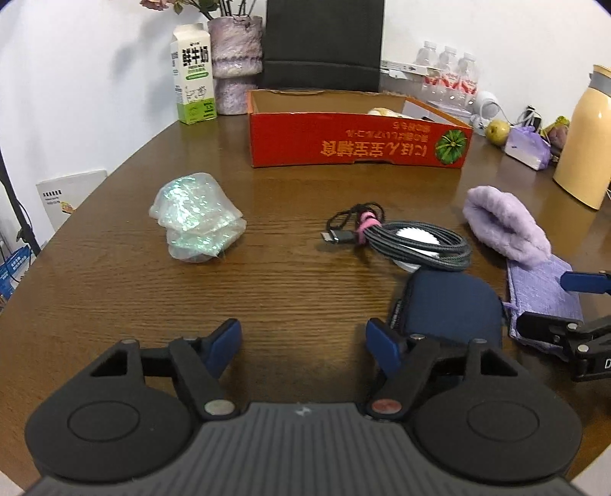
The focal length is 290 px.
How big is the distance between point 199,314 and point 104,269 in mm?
110

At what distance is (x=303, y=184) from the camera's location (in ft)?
1.032

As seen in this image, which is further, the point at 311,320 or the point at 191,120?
the point at 191,120

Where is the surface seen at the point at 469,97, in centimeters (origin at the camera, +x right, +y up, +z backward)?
(44.8, 42.4, -59.1)

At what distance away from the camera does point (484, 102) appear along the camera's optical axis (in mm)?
579

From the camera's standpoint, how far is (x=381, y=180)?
33.2 cm

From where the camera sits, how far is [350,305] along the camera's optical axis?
0.609 ft

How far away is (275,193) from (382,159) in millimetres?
167

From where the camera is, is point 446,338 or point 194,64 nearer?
point 446,338

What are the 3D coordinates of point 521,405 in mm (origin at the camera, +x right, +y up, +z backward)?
(54, -38, -48)

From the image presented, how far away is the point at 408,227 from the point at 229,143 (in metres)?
0.327

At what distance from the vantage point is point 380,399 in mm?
63

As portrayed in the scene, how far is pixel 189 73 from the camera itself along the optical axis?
47.2 centimetres

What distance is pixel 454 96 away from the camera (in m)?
0.596

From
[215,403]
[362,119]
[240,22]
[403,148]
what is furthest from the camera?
[240,22]

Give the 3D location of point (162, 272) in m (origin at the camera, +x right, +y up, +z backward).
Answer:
(-0.110, -0.014, -0.203)

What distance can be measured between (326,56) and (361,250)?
0.506 metres

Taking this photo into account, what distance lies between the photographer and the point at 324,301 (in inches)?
7.39

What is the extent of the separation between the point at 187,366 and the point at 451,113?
711 mm

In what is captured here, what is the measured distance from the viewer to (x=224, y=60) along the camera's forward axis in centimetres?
48.9

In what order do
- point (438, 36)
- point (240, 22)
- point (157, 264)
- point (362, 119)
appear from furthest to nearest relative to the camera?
1. point (438, 36)
2. point (240, 22)
3. point (362, 119)
4. point (157, 264)

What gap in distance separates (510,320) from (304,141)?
11.46 inches
